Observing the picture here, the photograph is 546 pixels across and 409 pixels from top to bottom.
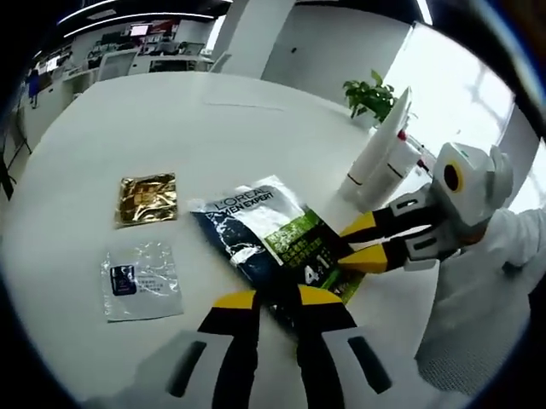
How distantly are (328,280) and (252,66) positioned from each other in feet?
10.294

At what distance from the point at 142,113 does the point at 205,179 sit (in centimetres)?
24.4

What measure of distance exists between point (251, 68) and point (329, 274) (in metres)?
3.125

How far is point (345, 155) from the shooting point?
399 millimetres

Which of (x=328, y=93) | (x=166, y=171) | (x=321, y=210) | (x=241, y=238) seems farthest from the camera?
(x=328, y=93)

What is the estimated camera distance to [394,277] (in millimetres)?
181

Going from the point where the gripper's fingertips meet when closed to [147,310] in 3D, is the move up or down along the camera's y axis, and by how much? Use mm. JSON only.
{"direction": "down", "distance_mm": 22}

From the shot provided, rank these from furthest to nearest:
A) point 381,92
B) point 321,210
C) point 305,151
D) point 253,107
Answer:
point 381,92, point 253,107, point 305,151, point 321,210

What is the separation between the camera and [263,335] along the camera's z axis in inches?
4.06

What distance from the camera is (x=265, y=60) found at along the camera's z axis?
2.267m

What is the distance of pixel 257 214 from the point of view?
0.556 ft

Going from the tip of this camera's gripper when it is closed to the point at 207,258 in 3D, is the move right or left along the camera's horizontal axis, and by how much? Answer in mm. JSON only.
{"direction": "left", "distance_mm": 52}

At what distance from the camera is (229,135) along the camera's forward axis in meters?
0.274

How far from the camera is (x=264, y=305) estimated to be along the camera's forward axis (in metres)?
0.118

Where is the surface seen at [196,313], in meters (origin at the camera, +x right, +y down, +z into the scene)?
(-0.055, 0.075, 0.098)

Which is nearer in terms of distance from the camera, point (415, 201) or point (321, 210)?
point (415, 201)

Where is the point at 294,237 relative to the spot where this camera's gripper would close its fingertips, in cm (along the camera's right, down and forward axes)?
(2.0, -2.0, 4.2)

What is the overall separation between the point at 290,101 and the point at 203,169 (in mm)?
592

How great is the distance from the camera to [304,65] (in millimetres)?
2404

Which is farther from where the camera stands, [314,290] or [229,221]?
[229,221]

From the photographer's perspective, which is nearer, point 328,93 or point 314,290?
point 314,290

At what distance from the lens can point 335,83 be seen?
2202 millimetres

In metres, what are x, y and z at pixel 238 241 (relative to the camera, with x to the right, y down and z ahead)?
(-0.031, 0.031, 0.145)

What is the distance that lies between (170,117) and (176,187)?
19.8cm

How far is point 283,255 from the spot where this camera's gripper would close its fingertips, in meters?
0.029

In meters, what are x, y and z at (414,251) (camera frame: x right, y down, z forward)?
(0.123, 0.042, 0.123)

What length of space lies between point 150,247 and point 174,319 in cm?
6.0
